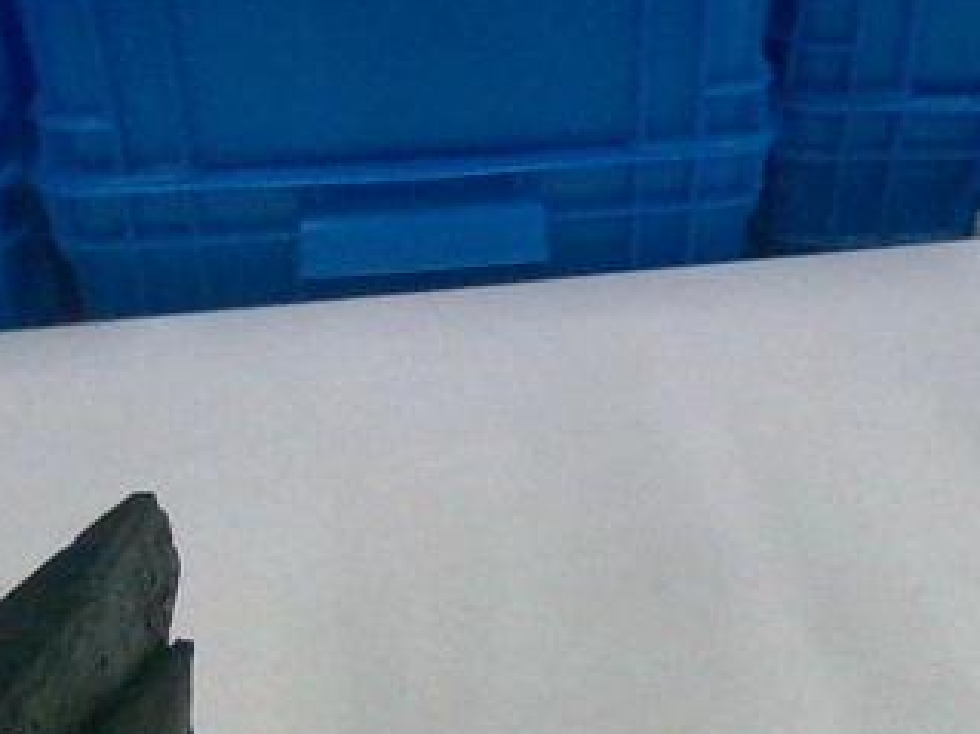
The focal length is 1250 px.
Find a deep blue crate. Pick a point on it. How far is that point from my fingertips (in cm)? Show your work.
Where the fingertips would meet: pixel (703, 540), depth: about 10.0 cm
Deep blue crate: pixel (271, 234), depth: about 52.1 cm
Forward = object depth - fingertip depth = 52.1 - 10.0 = 42.1 cm
Right of the fingertips: about -14.4 cm
Down from the fingertips: about -3.3 cm
Straight-line distance = sqrt(forward^2 + right^2 + down^2) = sqrt(42.1^2 + (-14.4)^2 + (-3.3)^2) = 44.6 cm
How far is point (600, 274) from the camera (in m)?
0.543
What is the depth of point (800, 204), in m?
0.610
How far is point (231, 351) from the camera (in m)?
0.491
